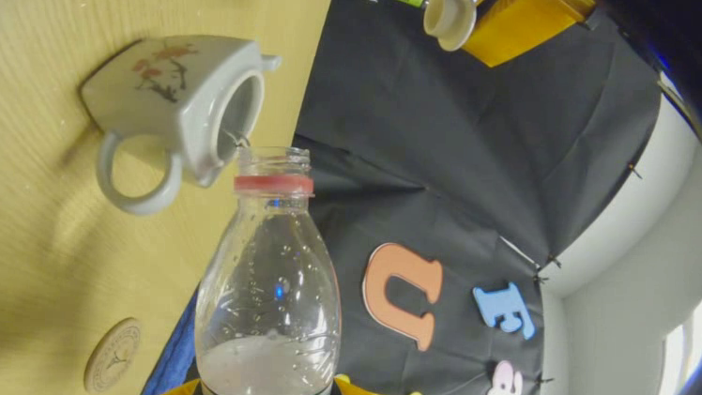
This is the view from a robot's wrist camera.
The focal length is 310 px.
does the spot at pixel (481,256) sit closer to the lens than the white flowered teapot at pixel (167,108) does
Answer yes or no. No.
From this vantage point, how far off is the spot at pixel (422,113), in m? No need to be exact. Around 1.01m.
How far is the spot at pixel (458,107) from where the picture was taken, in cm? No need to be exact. Around 102cm.
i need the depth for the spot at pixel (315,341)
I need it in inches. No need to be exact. Around 4in.
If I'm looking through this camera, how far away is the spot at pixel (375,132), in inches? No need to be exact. Around 43in.
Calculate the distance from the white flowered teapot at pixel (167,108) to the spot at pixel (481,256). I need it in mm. Around 1293mm.
